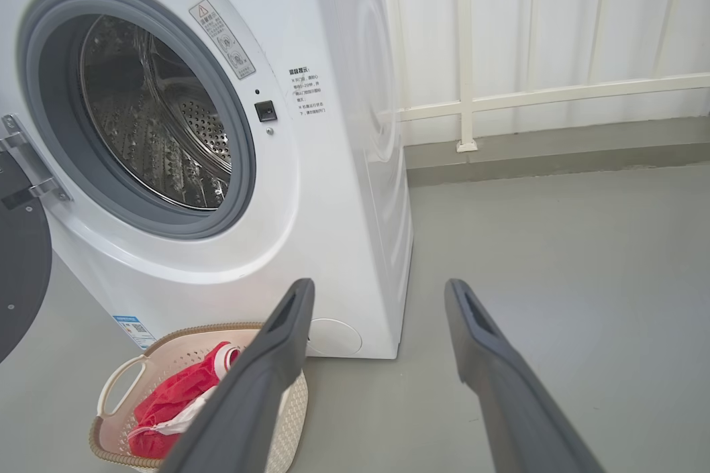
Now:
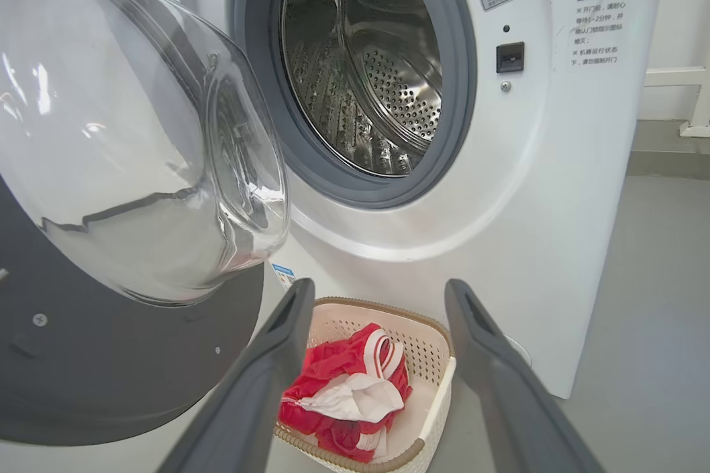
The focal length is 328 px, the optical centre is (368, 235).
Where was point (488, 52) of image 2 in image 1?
[250, 108]
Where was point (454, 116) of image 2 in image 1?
[242, 156]
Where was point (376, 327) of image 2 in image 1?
[225, 343]
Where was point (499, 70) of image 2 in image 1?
[262, 120]
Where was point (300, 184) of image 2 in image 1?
[128, 229]
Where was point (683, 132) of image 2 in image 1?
[458, 149]
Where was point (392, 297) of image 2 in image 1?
[237, 316]
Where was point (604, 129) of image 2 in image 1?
[333, 155]
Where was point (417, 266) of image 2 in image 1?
[248, 281]
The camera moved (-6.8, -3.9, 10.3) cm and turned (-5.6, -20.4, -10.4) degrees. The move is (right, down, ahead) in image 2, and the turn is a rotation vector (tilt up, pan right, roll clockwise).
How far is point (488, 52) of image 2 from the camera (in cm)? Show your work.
Same point in image 1: (250, 108)
Lens distortion: small
Corrected for the turn = (250, 108) rotated by (5.6, 20.4, 10.4) degrees = (396, 68)
Shift in x = 396 − 488 = -92 px
Pixels from centre = 396 − 368 = 28 px
Depth = (focal length × move right − pixels from centre × move ahead) ÷ shift = (328 × (-6.8) − 28 × 10.3) ÷ (-92) = (-2230.4 − 288.4) ÷ (-92) = -2518.8 ÷ (-92) = 27.4 cm
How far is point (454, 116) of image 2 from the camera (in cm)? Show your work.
Same point in image 1: (242, 156)
Lens distortion: small
Corrected for the turn = (242, 156) rotated by (5.6, 20.4, 10.4) degrees = (380, 116)
Shift in x = 380 − 454 = -74 px
Pixels from centre = 380 − 368 = 12 px
Depth = (focal length × move right − pixels from centre × move ahead) ÷ shift = (328 × (-6.8) − 12 × 10.3) ÷ (-74) = (-2230.4 − 123.6) ÷ (-74) = -2354 ÷ (-74) = 31.8 cm
